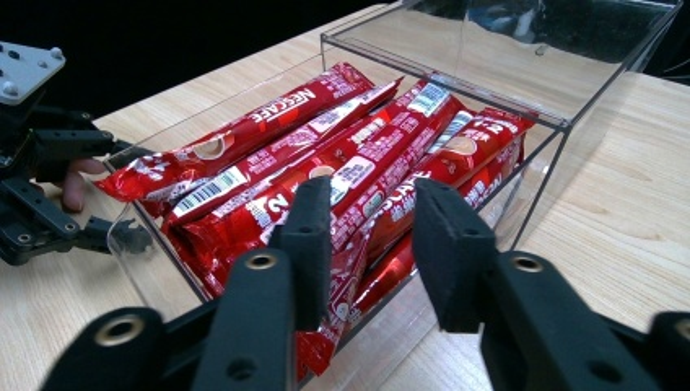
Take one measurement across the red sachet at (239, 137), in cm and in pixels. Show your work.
Physical size: about 14.6 cm
Endpoints: (116, 196), (365, 78)
Size in the image = sqrt((365 - 116)^2 + (196 - 78)^2) = 276 px
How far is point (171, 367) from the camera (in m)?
0.058
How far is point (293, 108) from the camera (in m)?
0.181
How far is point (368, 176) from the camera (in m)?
0.139
